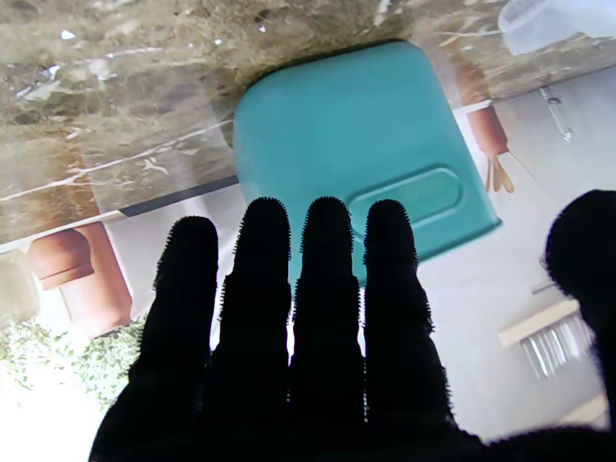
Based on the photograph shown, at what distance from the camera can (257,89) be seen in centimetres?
22.5

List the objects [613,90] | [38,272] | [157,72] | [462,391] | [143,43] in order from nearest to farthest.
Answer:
1. [143,43]
2. [157,72]
3. [38,272]
4. [462,391]
5. [613,90]

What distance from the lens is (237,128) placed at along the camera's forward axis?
9.88 inches

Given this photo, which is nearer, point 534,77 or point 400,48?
point 400,48

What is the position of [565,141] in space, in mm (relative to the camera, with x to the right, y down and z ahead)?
(562, -195, 732)

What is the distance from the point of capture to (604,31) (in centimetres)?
25.6

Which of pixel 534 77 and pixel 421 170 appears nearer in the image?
pixel 421 170

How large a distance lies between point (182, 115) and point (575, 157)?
0.831 m

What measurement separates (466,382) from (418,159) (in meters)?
0.562

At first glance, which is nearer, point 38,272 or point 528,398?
point 38,272

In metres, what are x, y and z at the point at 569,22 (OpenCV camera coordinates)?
(0.196, -0.157, 0.250)

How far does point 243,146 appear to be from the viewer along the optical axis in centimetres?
25.0

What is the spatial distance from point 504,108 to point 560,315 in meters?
0.441

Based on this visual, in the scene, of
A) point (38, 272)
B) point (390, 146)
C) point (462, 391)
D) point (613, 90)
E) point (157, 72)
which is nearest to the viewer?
point (157, 72)

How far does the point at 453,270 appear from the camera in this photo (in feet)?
2.126

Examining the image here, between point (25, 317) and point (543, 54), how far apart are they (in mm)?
744

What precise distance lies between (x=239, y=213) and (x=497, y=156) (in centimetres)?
52.7

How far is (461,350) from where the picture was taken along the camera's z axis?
63.1cm

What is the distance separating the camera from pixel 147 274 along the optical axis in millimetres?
531

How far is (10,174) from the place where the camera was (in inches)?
9.82

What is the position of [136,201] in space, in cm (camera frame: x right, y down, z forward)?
(-21.9, -3.8, 46.0)

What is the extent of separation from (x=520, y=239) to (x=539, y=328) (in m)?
0.177

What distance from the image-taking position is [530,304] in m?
0.668
